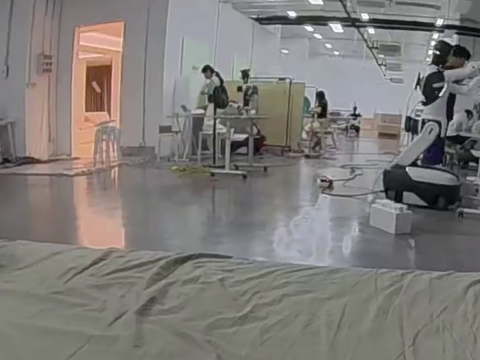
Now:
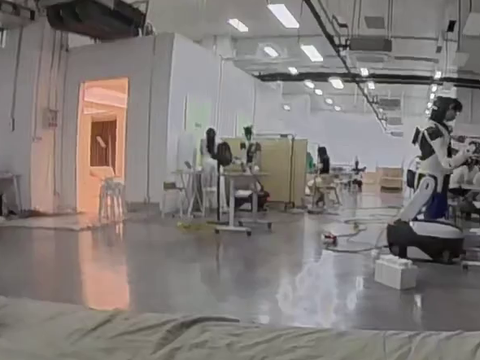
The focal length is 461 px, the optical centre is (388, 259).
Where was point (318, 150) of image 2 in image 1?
[316, 94]
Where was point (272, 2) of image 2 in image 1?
out of view
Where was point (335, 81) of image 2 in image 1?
[335, 26]
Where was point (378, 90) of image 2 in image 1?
[379, 35]
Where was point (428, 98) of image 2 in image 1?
[429, 45]
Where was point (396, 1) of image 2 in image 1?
out of view
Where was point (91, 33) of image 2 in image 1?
out of view
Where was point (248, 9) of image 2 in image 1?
out of view
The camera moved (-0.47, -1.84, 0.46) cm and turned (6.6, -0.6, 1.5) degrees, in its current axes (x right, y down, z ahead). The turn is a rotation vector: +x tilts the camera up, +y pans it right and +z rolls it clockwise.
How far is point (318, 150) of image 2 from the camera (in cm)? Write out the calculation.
Match in image 1: (316, 94)
Lens distortion: too large to triangulate
Estimated depth ≈ 704.9 cm
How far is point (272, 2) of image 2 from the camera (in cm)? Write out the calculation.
Match in image 1: out of view, so can't triangulate
Estimated depth ≈ 662.7 cm
